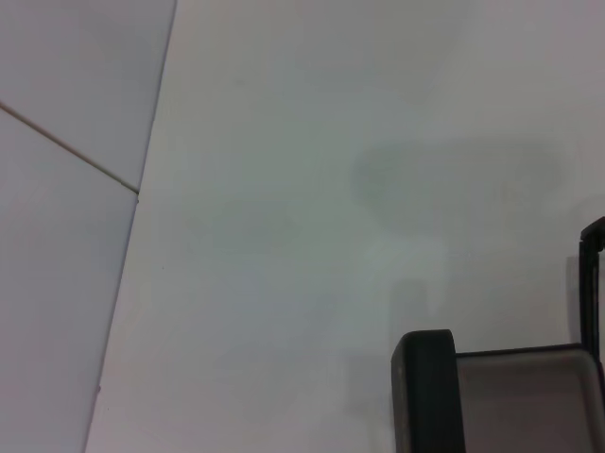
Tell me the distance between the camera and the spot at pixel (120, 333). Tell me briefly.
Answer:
Looks like 38.7 cm.
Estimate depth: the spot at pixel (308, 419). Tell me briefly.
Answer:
Around 30.3 cm.
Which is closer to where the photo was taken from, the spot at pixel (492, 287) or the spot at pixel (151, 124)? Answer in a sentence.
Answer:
Pretty sure it's the spot at pixel (492, 287).
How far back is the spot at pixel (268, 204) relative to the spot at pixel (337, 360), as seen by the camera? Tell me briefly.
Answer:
About 6.3 cm.
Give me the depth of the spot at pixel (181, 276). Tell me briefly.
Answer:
About 38.2 cm from the camera.
